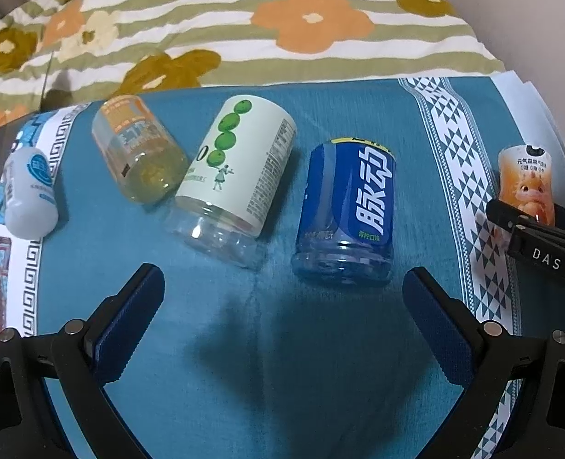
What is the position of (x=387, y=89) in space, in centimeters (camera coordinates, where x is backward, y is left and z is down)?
(-25.6, -11.1, -14.3)

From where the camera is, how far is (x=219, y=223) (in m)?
0.168

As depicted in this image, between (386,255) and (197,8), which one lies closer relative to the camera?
(386,255)

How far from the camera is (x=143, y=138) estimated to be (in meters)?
0.176

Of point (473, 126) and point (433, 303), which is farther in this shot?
point (473, 126)

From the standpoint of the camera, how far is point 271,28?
523 mm

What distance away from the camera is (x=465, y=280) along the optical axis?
0.200 meters

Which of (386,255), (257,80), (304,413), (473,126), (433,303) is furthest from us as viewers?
(257,80)

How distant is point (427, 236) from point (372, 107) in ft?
0.436

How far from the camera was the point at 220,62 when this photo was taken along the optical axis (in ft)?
1.647

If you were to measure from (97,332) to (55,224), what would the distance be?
22.3cm

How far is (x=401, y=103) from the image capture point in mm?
247

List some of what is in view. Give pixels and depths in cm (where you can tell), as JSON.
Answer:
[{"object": "teal cloth", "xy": [268, 365], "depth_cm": 19.0}, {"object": "green-dot cup", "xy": [241, 171], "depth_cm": 16.4}, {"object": "yellow cup", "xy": [139, 148], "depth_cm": 17.3}, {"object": "flowered quilt", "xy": [203, 10], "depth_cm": 54.6}, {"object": "pale blue cup", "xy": [29, 198]}]

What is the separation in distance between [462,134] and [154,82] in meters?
0.559

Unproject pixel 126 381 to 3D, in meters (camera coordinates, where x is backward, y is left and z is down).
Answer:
(-0.183, 0.126, 0.131)

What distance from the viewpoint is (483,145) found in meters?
0.233

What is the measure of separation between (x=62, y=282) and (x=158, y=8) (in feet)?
2.569

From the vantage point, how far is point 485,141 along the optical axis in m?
0.234
